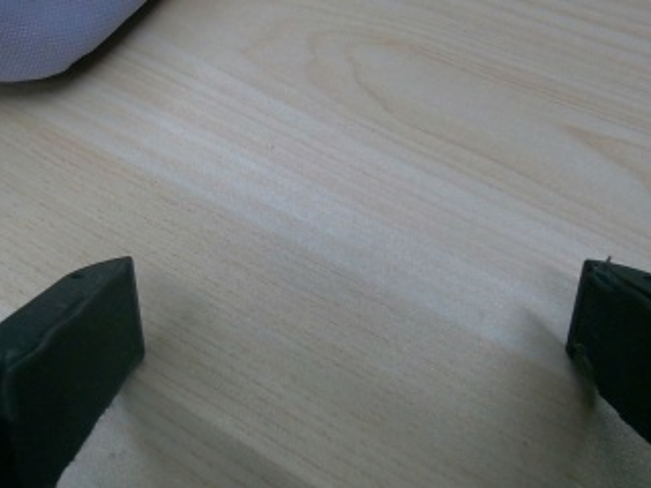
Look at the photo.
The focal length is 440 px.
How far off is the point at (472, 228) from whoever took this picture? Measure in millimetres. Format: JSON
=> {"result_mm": 112}
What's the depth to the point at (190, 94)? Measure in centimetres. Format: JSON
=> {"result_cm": 13.1}
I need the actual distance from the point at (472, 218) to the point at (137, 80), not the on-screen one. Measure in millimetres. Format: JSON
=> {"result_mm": 106}
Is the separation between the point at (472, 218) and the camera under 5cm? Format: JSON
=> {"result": false}
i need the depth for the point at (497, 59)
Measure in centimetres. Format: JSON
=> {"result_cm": 14.0}
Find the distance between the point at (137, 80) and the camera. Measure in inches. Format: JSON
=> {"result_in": 5.2}
